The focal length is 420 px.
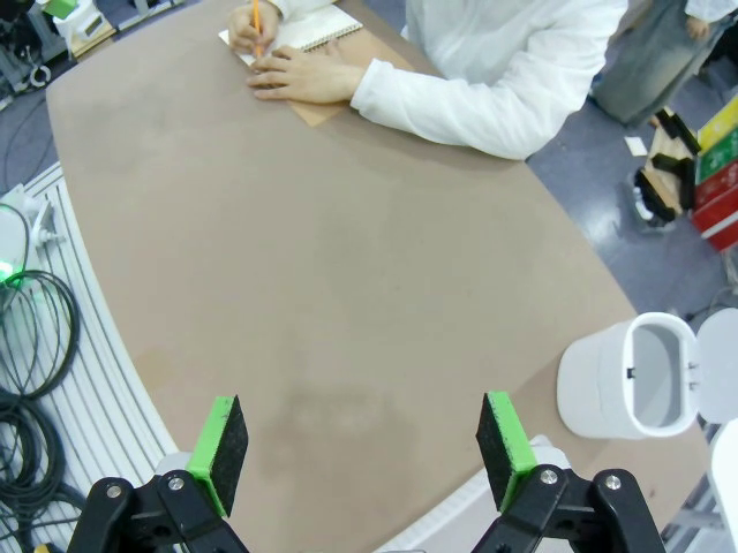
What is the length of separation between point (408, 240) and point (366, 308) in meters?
0.10

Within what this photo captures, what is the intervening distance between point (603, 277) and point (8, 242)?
3.324ft

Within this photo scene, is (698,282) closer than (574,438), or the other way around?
(574,438)

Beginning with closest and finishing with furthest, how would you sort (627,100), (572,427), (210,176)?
(572,427), (210,176), (627,100)

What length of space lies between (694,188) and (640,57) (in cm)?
76.3

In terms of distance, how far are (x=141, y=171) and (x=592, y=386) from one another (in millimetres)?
632

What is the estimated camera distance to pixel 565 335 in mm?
503

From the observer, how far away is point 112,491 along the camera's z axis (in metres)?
0.07

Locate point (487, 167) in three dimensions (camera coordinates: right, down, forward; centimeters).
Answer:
(16.9, -17.0, 56.6)

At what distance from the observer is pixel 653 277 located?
1626 millimetres

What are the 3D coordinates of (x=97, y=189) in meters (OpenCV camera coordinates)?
(-0.385, -0.138, 0.497)

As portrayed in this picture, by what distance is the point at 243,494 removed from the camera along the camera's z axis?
1.346 feet

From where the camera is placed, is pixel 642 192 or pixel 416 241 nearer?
pixel 416 241

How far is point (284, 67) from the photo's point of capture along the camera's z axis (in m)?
0.54

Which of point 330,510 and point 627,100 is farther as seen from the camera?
point 627,100

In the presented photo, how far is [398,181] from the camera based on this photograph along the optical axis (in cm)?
54.3

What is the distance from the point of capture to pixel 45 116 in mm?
1503

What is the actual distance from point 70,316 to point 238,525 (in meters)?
0.44

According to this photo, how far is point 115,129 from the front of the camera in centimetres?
52.9

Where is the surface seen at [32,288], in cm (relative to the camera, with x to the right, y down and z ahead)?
(-59.7, 0.3, 57.6)

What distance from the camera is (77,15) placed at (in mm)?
1224

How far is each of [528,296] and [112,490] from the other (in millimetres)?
513

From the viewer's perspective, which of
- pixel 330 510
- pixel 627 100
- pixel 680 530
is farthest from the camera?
pixel 627 100
